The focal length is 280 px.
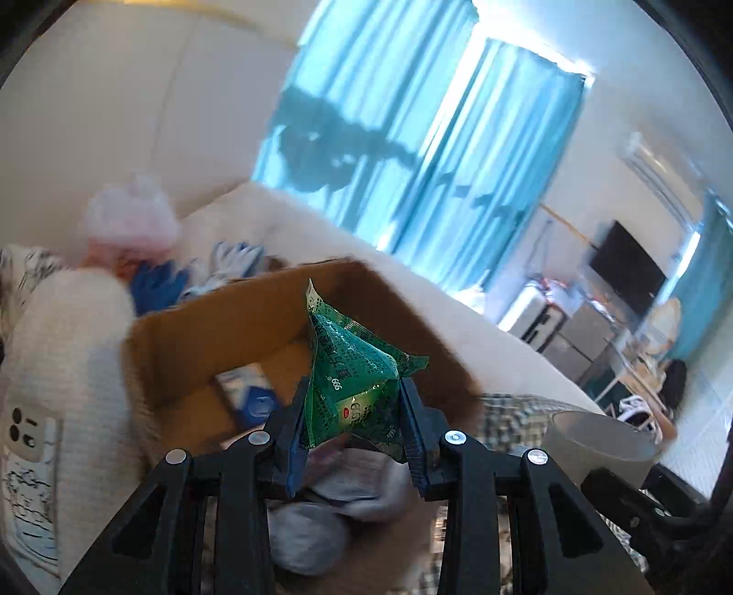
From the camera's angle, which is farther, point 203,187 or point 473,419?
point 203,187

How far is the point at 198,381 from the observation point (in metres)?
0.25

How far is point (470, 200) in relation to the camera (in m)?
1.84

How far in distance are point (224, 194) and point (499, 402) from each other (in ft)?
2.33

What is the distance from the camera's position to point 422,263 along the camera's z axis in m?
2.20

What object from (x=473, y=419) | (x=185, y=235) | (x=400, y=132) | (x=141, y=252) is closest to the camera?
(x=473, y=419)

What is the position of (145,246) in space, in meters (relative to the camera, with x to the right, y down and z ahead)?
(-0.322, -0.101, 0.334)

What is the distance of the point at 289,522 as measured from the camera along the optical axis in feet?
0.54

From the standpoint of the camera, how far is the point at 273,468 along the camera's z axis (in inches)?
2.75

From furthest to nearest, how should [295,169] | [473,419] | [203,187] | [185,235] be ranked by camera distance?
1. [295,169]
2. [203,187]
3. [185,235]
4. [473,419]

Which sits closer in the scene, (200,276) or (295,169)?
(200,276)

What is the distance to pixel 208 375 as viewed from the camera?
258 mm

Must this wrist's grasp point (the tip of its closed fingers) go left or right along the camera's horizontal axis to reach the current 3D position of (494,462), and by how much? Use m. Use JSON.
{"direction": "right", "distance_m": 0.042}

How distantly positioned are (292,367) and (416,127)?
1.62 metres

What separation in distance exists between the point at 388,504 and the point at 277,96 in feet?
2.67

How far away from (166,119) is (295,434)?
60.2cm

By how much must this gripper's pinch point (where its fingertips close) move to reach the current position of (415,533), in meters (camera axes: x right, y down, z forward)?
(0.042, 0.123, 0.022)

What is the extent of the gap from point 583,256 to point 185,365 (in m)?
2.25

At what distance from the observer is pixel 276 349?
34.6cm

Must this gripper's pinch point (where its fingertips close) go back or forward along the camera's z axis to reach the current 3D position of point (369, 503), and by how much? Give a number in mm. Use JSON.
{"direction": "forward", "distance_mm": 42}

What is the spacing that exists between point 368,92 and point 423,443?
1162 mm

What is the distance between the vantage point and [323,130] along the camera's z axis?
0.85m

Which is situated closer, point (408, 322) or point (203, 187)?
point (408, 322)

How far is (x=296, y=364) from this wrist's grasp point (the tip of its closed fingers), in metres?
0.23

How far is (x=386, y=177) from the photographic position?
153.4cm

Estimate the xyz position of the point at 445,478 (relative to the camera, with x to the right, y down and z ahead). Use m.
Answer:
(0.025, 0.047, 0.066)

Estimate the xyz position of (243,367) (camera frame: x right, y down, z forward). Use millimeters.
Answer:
(-126, 61, 293)
